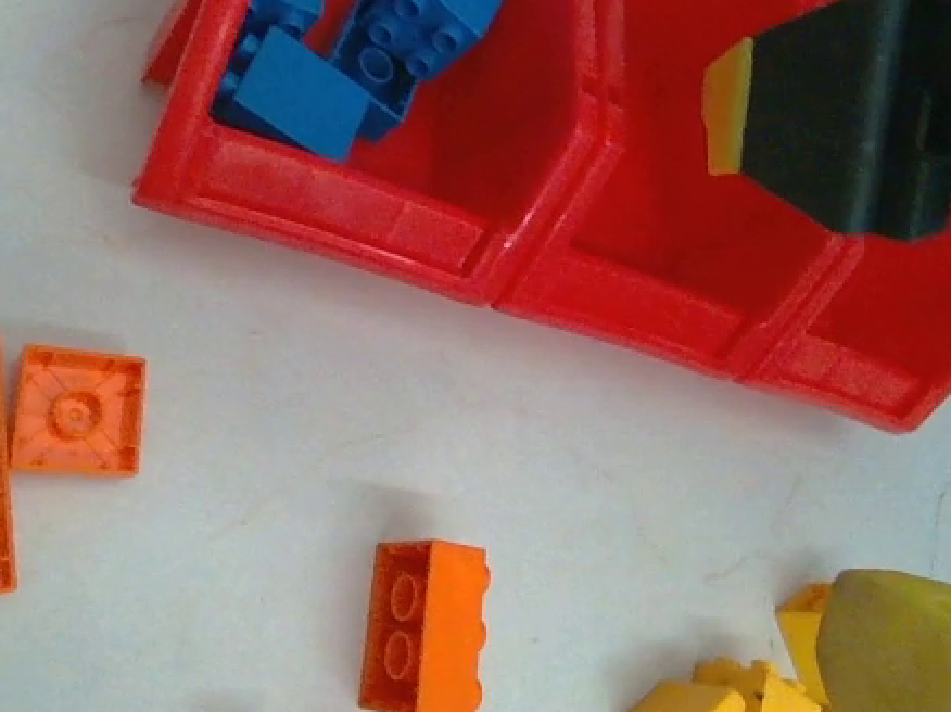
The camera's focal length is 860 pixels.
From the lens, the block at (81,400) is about 0.226 m away.
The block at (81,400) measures 0.032 m across.
